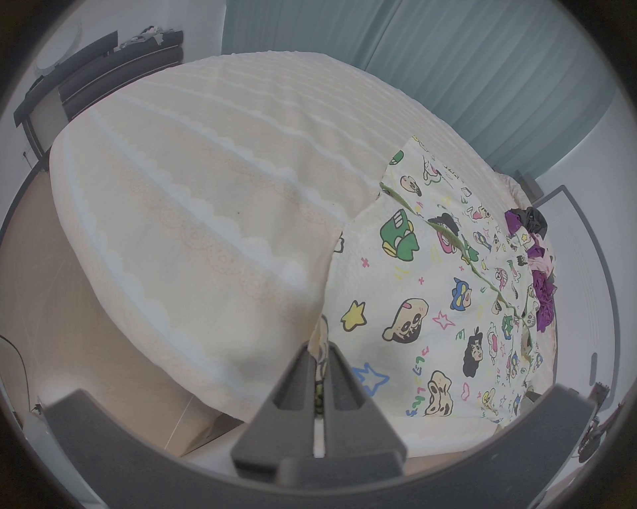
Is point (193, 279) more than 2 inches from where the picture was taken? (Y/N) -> Y.
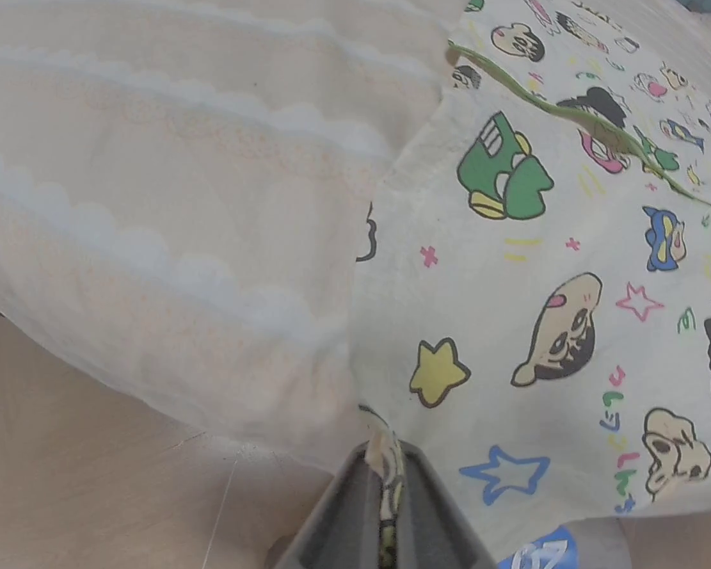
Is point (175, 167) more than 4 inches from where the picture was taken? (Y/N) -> Y.
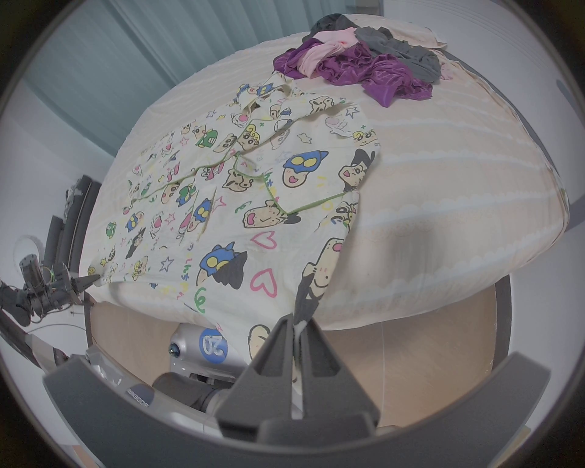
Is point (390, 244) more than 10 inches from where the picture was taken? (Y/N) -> N.
